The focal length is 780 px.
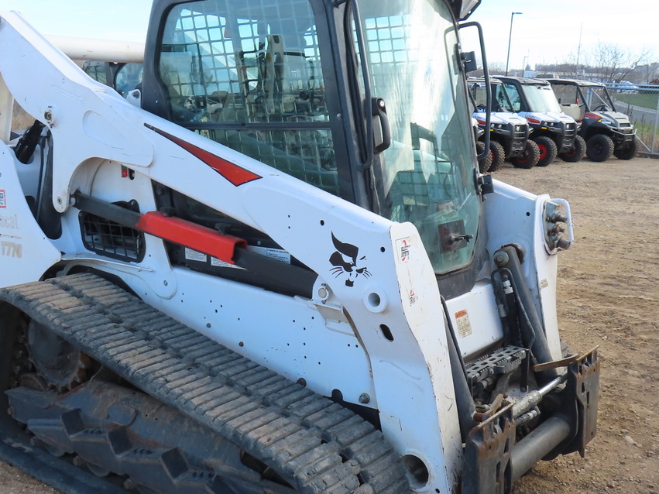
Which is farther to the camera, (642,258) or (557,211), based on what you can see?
(642,258)

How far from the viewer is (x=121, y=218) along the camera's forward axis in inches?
155

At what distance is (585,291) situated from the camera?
24.7 feet

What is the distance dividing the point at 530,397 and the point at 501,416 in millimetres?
357

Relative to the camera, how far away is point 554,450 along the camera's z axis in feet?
12.1

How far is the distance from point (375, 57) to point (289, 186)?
28.5 inches

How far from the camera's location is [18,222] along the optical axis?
4343mm

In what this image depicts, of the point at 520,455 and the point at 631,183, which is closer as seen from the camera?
the point at 520,455

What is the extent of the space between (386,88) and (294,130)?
17.1 inches

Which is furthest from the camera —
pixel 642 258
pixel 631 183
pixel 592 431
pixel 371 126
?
pixel 631 183

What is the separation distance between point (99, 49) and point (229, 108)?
1.70 m

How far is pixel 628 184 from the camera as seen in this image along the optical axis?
51.1 feet

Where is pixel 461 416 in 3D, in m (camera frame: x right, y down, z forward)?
(0.53, 0.69, 3.15)

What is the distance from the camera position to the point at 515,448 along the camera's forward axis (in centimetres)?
334

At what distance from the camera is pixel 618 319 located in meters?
6.64

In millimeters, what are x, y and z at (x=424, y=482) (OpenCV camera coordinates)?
(378, 937, 3087)

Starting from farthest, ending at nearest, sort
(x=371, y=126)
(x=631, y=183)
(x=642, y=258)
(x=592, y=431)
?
(x=631, y=183) → (x=642, y=258) → (x=592, y=431) → (x=371, y=126)

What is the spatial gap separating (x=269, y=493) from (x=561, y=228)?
84.8 inches

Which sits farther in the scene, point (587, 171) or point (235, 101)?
point (587, 171)

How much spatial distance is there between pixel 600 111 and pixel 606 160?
168 cm

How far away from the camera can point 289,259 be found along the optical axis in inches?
133

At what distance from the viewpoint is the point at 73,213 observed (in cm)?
422

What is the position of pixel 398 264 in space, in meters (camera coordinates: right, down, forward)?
(0.25, 0.06, 2.88)
